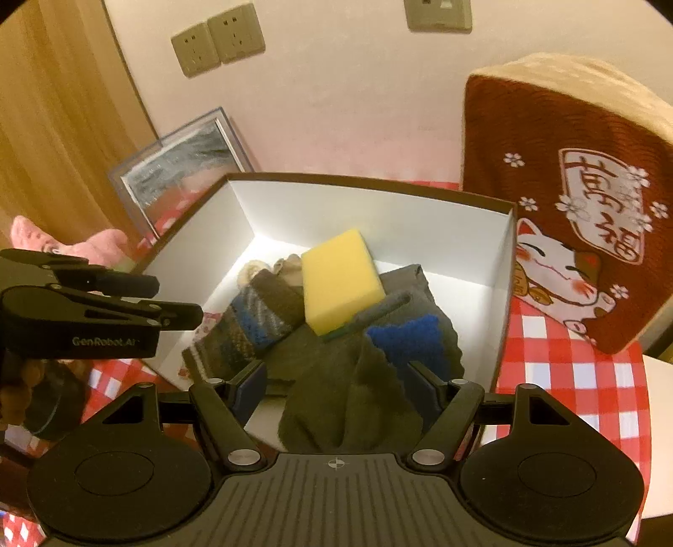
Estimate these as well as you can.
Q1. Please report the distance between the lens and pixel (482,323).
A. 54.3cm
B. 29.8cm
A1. B. 29.8cm

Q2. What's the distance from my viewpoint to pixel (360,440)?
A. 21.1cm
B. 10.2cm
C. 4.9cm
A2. A. 21.1cm

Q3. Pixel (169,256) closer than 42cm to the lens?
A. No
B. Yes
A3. B. Yes

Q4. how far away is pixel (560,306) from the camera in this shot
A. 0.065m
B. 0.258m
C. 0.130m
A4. B. 0.258m

